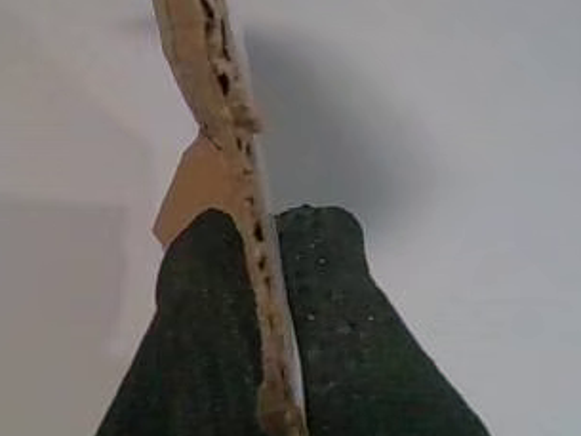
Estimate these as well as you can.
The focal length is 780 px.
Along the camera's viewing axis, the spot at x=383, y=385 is 66 mm out.
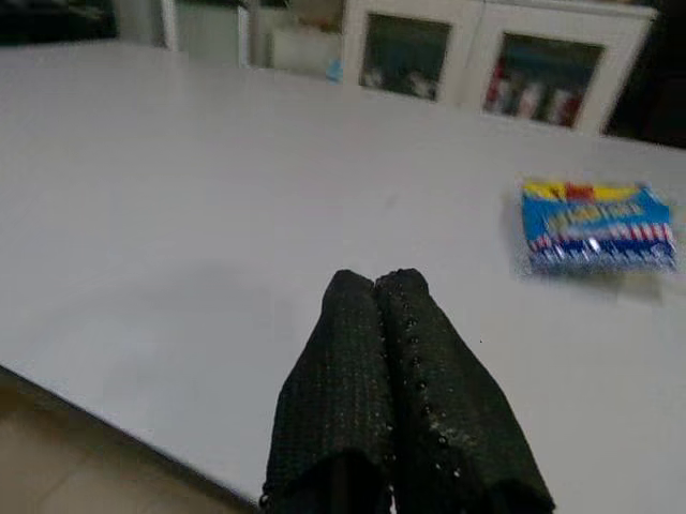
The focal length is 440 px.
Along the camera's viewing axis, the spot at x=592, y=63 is 1021 mm out.
